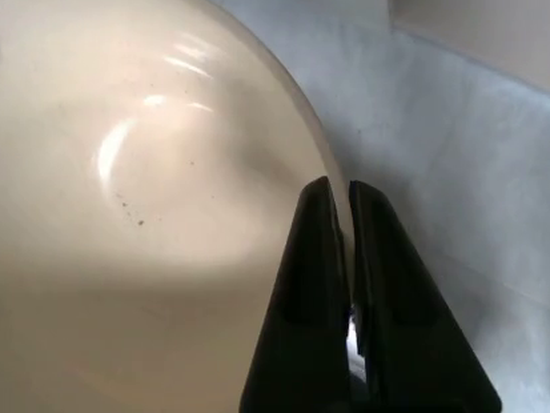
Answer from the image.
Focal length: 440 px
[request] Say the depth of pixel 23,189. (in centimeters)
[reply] About 16.6 cm.
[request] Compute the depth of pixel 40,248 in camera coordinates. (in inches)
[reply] About 6.6 in.
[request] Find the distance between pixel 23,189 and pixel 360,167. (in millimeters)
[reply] About 544 mm.
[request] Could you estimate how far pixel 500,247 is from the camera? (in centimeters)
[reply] About 60.4 cm.
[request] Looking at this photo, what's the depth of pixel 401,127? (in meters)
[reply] About 0.636 m.
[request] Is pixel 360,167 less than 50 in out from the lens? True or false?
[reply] True.
